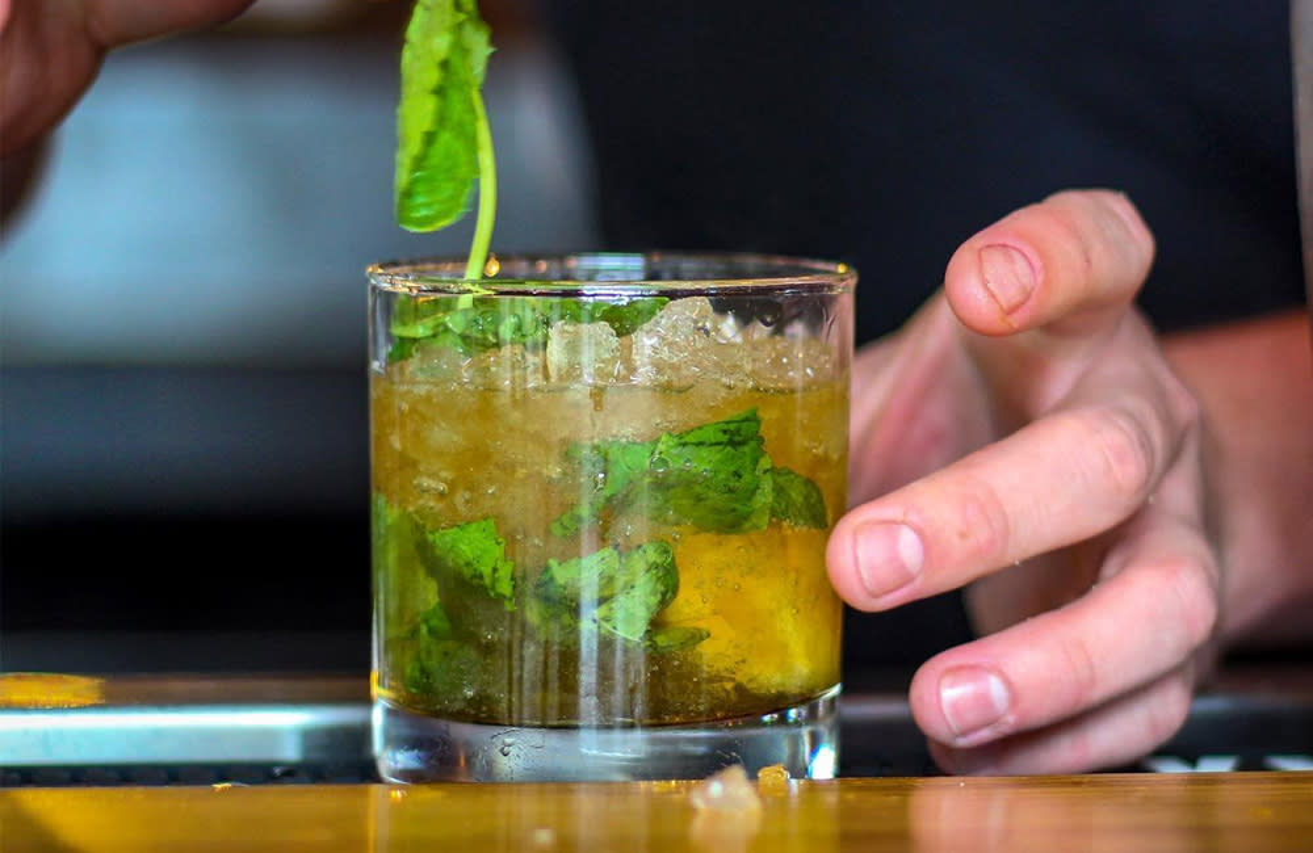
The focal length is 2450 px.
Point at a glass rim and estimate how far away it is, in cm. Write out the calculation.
Position in the image: (617, 282)
Endpoints: (369, 274), (854, 274)
Size in pixels = 854 - 369 = 485 px
Actual size ≈ 8.6 cm
Depth = focal length × actual size / size in pixels = 2450 × 8.6 / 485 = 43.4 cm
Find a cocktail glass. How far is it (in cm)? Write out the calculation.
Position in the image: (605, 513)
Endpoints: (566, 777), (649, 253)
Size in pixels = √((649 - 566)² + (777 - 253)²) = 531 px
Actual size ≈ 9.0 cm
Depth = focal length × actual size / size in pixels = 2450 × 9.0 / 531 = 41.5 cm
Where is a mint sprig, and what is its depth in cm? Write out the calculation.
Position in the image: (693, 480)
Endpoints: (581, 480), (814, 483)
Size in pixels = √((814 - 581)² + (483 - 480)²) = 233 px
Actual size ≈ 3.9 cm
Depth = focal length × actual size / size in pixels = 2450 × 3.9 / 233 = 41.0 cm
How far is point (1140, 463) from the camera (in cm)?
47.7
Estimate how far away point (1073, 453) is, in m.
0.469
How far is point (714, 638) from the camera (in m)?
0.416
